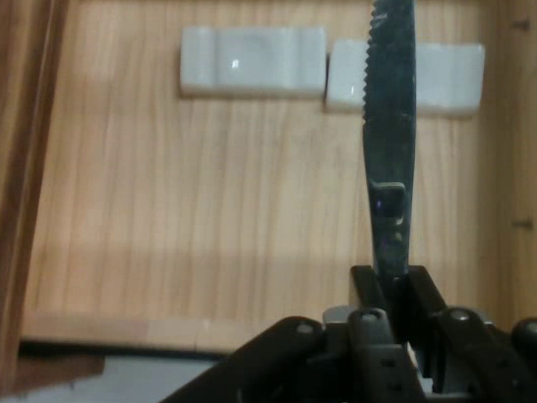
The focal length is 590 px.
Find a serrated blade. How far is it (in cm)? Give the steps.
Location: (390, 76)
Endpoints: (365, 123), (415, 123)
Apparent span = 415 − 365 = 50 px
True span ≈ 1.4 cm
Distance from the camera = focal length × true span ÷ apparent span = 590 × 1.4 ÷ 50 = 16.5 cm
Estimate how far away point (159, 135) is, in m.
0.445
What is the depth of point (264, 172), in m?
0.433
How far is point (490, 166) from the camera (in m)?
0.419
